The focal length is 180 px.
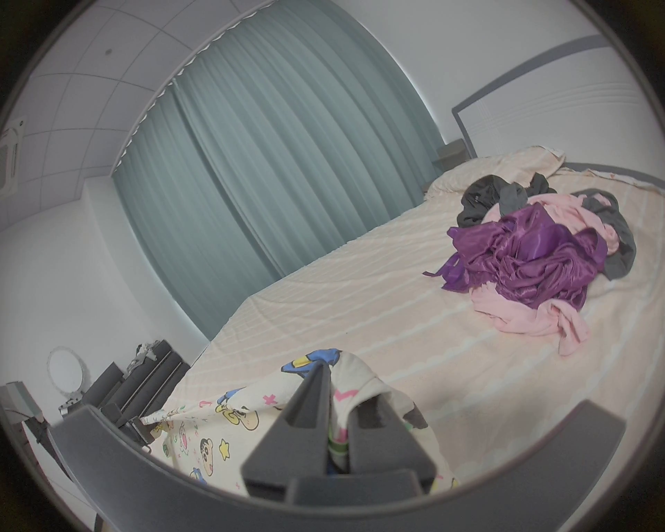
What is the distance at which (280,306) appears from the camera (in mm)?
788

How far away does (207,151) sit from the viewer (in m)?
1.208

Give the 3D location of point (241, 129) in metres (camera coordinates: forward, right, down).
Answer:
(1.139, -0.728, -1.109)

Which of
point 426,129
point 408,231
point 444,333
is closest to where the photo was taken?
point 444,333

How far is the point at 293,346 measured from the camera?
0.451 metres

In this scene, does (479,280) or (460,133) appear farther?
(460,133)

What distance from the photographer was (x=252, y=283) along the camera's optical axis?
1623 mm

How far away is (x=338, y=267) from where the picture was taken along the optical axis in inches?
31.89

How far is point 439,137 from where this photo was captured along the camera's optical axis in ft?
3.666

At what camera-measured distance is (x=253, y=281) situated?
161.3 centimetres

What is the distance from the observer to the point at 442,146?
114.3 cm

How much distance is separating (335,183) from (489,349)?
4.338ft

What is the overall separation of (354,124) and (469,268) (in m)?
1.328

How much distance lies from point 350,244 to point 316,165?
2.219 ft

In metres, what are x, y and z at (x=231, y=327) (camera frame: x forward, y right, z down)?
(0.924, -0.578, 0.350)

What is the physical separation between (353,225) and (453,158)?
91.3cm

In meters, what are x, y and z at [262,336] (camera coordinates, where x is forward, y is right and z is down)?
(0.610, -0.254, 0.256)

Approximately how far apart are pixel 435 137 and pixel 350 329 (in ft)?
5.289

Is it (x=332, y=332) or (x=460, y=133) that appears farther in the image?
(x=460, y=133)

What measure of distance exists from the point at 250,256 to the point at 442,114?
1.917m

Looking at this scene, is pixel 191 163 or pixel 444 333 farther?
pixel 191 163

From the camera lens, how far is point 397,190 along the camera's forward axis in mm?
1260

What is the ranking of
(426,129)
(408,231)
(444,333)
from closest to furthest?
(444,333), (408,231), (426,129)
